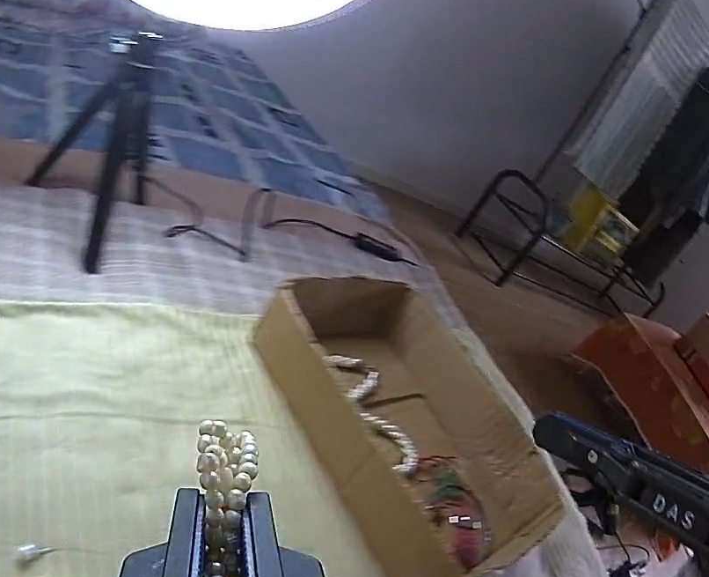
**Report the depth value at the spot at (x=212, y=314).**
433 mm

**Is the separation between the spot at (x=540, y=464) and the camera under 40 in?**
Yes

